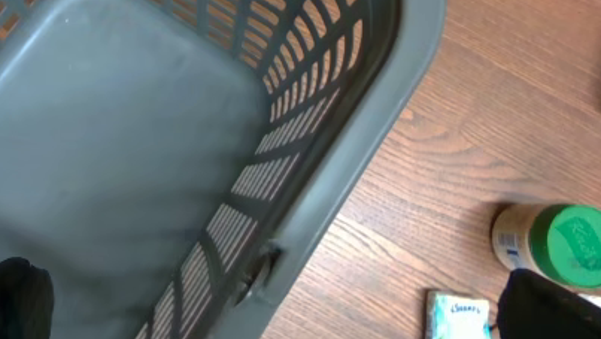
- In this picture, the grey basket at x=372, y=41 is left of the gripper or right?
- right
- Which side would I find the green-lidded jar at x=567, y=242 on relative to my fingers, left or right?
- right
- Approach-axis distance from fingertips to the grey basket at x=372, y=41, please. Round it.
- about 5in
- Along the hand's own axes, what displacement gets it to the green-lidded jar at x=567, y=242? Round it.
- right 9in, down 7in, forward 9in
